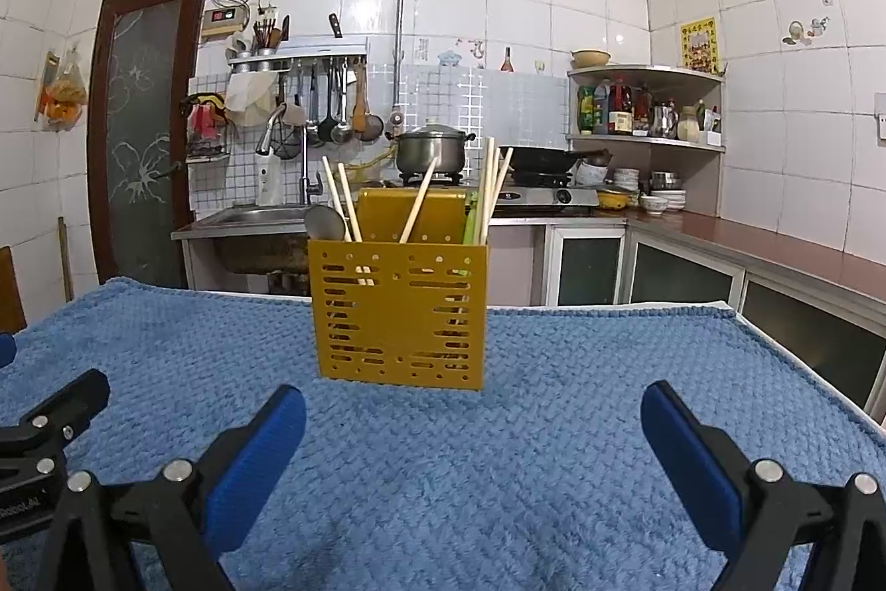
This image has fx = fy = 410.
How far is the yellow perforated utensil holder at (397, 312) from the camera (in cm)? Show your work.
Real size: about 15.0 cm
Opposite edges: (313, 312), (485, 317)
Size in the image = sqrt((485 - 313)^2 + (317 - 312)^2) = 172 px
Depth = focal length * real size / size in the image = 410 * 15.0 / 172 = 35.8 cm
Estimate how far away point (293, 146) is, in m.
1.516
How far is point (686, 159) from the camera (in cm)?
174.3
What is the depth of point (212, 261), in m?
1.162
